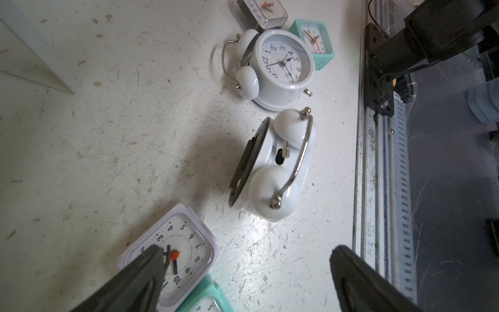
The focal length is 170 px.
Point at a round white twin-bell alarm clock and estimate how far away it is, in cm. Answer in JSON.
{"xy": [267, 182], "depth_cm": 11.3}
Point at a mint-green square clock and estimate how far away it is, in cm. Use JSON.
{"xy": [310, 30], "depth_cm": 26.7}
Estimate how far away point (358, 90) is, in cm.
32.2
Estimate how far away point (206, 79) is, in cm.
21.5
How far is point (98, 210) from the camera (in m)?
0.152
